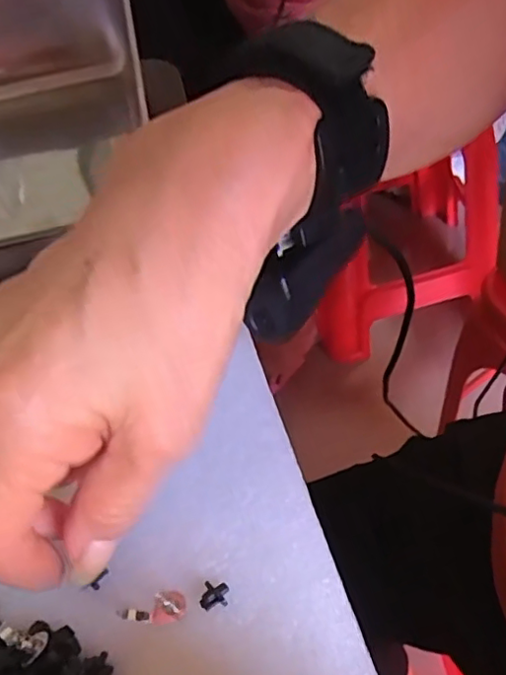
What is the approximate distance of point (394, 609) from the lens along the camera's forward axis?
42.9 centimetres

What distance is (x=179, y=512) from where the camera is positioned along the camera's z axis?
8.59 inches

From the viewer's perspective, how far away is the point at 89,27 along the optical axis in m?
0.48

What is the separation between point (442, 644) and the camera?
1.313 feet

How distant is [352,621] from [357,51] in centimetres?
17.9

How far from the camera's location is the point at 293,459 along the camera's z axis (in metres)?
0.23

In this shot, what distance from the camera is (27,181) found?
73.9cm

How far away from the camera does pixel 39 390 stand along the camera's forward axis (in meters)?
0.16

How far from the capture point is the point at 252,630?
7.01 inches

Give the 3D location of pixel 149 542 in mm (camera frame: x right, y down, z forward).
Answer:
(-38, 79, 213)

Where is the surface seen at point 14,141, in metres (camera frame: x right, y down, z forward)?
(-0.162, -0.121, 0.527)

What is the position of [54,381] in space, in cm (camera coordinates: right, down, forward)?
(-4.8, 1.6, 16.1)

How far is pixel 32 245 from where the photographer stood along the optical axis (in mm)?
300

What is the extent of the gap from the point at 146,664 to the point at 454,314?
1146mm

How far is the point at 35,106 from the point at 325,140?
0.35 m

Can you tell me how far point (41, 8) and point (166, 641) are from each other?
1.391 ft

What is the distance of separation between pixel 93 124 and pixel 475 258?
34.61 inches
